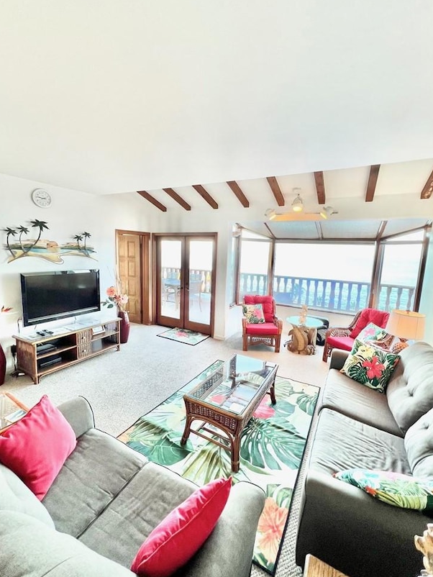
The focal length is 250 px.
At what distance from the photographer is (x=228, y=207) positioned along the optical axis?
445 cm

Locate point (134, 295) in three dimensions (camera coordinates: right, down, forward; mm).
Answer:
(-1813, 144, 5575)

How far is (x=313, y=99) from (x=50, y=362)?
376 centimetres

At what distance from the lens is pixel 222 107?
1.64 metres

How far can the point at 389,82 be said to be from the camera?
132 cm

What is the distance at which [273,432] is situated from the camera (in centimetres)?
226

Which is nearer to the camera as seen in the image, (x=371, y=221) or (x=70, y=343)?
(x=70, y=343)

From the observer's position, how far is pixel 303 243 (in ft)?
19.1

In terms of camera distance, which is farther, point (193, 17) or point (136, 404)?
point (136, 404)

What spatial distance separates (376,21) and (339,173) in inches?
95.1

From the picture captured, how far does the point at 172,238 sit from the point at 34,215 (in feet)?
7.80

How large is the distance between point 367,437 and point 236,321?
3596mm

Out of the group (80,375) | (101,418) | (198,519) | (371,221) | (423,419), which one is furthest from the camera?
(371,221)

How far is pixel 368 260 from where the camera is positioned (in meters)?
5.18

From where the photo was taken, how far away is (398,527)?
100cm

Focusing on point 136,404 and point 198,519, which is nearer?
point 198,519

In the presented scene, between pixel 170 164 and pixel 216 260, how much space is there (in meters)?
2.24

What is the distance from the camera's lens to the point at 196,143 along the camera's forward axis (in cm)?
218

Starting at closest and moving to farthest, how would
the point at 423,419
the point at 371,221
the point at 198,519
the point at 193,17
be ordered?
the point at 198,519, the point at 193,17, the point at 423,419, the point at 371,221

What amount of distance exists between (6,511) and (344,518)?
1.27 m

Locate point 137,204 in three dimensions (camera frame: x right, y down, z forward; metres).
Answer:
(-1.53, -1.62, 4.80)

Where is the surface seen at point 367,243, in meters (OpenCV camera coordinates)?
(3.12, -0.93, 5.08)

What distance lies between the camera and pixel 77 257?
3.88 metres
